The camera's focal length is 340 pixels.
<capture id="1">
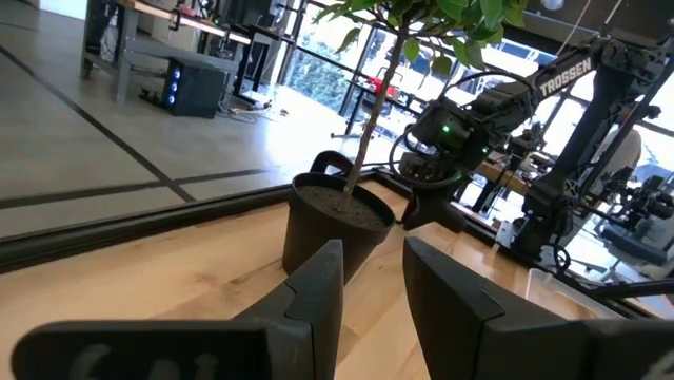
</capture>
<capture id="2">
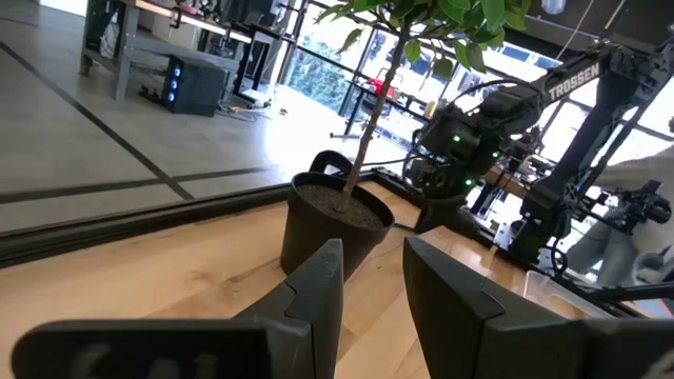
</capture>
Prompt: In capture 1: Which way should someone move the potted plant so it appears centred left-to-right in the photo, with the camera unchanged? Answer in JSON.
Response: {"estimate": "left"}

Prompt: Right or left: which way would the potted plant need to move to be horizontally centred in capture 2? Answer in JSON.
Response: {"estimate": "left"}

